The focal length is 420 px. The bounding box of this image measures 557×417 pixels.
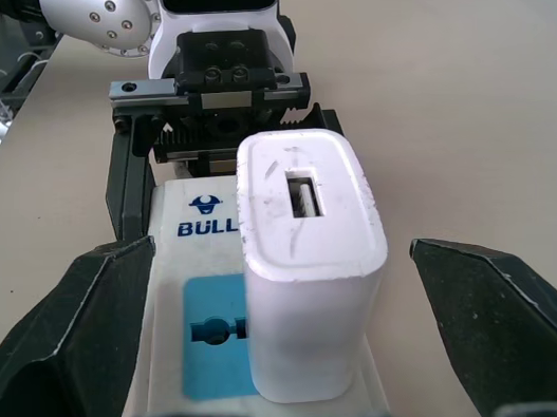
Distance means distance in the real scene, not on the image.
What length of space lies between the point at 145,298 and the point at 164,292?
1.2cm

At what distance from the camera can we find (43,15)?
0.226 m

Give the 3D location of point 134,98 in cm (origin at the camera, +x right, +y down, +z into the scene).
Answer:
(-5.5, -4.2, 15.5)

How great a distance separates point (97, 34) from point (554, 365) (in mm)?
253

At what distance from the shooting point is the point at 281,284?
7.3cm

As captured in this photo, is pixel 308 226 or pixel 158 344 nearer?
pixel 308 226

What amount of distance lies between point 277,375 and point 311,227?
0.034 m

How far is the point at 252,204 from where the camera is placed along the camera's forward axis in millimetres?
84

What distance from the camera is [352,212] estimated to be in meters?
0.083

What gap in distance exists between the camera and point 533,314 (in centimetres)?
6.7

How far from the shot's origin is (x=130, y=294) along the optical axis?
84mm

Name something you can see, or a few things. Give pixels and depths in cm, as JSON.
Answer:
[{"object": "white charger", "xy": [305, 271], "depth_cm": 7.4}]

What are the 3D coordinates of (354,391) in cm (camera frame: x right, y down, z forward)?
(1.8, 4.4, 10.0)

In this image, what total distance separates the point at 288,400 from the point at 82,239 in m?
0.118

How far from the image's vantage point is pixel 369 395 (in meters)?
0.101

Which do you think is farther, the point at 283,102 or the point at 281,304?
the point at 283,102

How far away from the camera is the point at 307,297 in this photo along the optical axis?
7.6 cm

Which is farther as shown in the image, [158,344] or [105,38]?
[105,38]
